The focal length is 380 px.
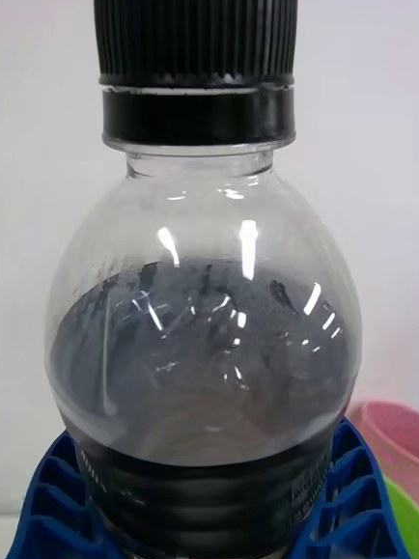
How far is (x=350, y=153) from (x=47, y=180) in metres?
0.336

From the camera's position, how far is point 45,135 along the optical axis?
35.3 centimetres

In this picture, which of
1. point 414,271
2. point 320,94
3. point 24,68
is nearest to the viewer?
point 24,68

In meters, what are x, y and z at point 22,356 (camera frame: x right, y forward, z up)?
(-0.203, 0.410, -0.084)

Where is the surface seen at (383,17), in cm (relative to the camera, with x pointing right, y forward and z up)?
(18.8, 40.9, 28.2)

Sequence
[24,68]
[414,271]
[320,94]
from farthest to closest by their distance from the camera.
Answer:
[414,271]
[320,94]
[24,68]

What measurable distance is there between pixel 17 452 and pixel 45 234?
0.869ft

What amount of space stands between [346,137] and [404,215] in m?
0.137

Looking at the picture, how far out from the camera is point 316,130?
42.7 cm

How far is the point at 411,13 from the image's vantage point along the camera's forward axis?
0.416 meters

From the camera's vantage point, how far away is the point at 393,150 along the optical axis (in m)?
0.462

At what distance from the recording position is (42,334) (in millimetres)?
405

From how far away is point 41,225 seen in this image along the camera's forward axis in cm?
37.5

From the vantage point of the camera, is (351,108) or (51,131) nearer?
(51,131)

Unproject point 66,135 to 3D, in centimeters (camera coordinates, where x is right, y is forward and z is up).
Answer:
(-13.4, 35.6, 13.5)

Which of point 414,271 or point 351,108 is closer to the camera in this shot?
point 351,108

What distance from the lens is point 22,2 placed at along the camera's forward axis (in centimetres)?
32.3

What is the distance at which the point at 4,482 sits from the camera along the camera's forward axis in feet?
1.465

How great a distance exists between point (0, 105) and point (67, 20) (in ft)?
0.311

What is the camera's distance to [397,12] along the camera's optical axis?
1.350 ft

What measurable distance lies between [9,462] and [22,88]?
40.8 cm

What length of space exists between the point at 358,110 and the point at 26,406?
0.508 m
